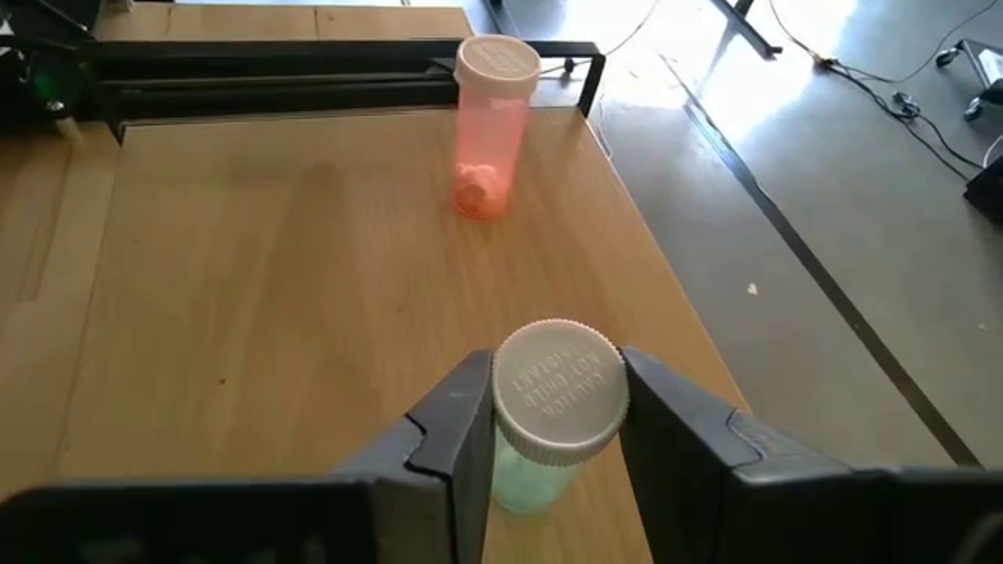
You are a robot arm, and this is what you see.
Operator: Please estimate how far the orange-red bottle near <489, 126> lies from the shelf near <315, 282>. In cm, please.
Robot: 7.9
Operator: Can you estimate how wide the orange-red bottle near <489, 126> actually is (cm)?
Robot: 2.4
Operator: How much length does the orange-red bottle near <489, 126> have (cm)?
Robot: 6.6
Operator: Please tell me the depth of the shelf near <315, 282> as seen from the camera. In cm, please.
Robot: 17.3
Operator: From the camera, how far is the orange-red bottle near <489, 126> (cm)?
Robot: 16.9
